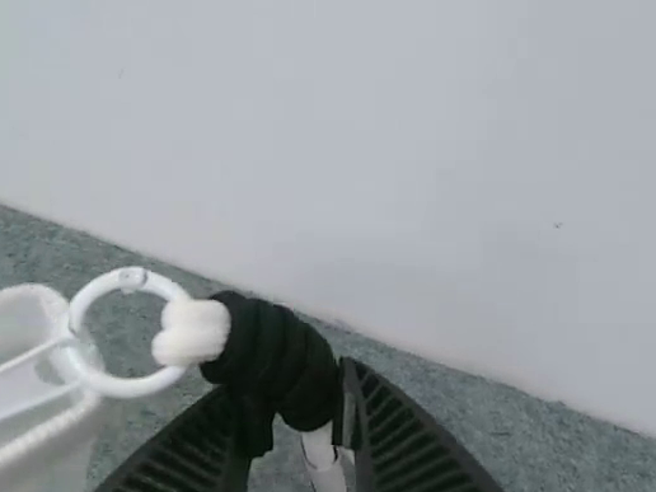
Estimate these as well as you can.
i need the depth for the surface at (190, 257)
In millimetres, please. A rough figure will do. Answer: 402
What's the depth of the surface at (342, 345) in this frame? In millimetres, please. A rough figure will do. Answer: 387
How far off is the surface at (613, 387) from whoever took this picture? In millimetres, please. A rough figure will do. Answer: 390
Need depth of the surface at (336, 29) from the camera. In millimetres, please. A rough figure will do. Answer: 288
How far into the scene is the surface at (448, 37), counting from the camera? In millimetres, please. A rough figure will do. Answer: 279
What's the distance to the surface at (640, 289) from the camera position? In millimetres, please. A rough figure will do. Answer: 341
